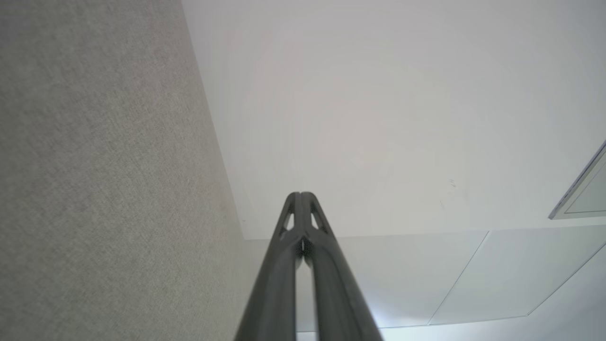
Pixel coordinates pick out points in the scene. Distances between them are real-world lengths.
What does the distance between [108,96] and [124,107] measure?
0.017 metres

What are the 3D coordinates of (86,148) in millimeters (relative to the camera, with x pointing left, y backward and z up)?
(150, -156, 9)

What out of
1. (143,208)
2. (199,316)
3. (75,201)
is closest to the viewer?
(75,201)

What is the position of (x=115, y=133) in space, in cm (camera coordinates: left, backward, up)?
(15.0, -18.2, 2.3)

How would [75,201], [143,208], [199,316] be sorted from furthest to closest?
[199,316] > [143,208] > [75,201]

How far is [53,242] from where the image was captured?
0.433 ft

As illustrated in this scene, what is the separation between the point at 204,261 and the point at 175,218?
11.2 cm

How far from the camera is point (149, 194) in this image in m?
0.219

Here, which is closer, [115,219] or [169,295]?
[115,219]

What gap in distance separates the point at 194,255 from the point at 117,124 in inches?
7.69

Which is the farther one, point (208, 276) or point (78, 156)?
point (208, 276)

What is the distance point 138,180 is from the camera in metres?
0.205

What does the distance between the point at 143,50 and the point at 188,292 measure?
0.280 m

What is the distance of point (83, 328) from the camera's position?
149mm

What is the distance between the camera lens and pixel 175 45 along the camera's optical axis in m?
0.286

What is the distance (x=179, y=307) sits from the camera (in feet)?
0.865

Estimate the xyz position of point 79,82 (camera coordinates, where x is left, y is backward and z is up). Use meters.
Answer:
(0.152, -0.152, 0.054)

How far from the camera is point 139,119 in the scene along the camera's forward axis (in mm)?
211

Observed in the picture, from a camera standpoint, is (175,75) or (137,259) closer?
(137,259)

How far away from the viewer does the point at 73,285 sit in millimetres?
144

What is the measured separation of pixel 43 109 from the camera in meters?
0.129

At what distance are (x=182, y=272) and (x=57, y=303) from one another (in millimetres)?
146

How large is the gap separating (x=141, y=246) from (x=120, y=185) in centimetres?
6.1
